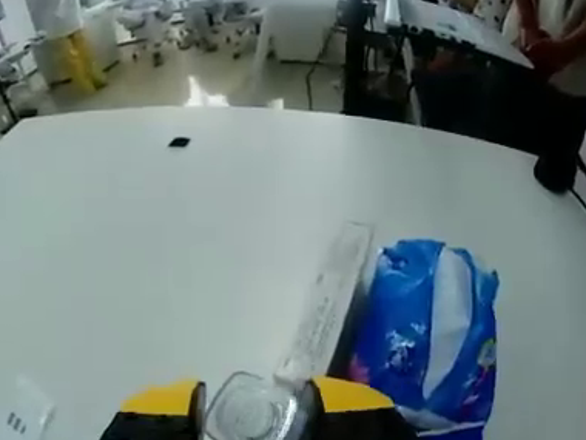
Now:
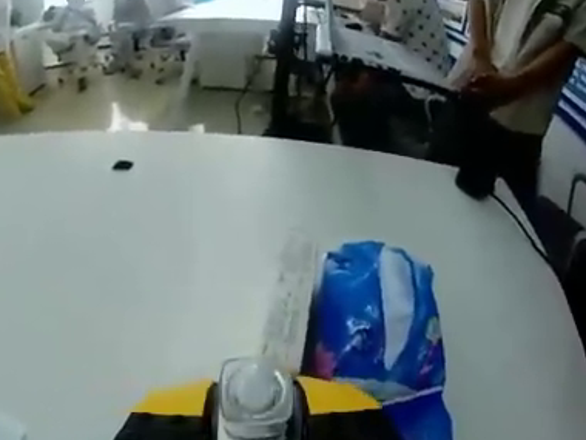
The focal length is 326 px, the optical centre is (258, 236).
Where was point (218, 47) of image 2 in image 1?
[292, 20]
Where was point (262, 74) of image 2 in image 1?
[335, 48]
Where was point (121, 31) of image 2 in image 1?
[193, 7]
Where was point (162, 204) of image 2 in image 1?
[214, 184]
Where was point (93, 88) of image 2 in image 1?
[169, 63]
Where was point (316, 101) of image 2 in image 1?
[391, 75]
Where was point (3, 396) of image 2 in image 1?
[39, 369]
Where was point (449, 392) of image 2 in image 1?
[491, 421]
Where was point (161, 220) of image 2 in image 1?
[211, 201]
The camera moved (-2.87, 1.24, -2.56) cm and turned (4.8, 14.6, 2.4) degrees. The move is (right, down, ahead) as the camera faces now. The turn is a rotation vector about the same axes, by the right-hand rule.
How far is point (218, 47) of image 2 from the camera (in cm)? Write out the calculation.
In image 1: (292, 20)
Lens distortion: too large to triangulate
Estimated depth ~ 218.1 cm
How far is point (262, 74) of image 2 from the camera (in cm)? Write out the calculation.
In image 1: (335, 48)
Lens distortion: too large to triangulate
Estimated depth ~ 239.9 cm
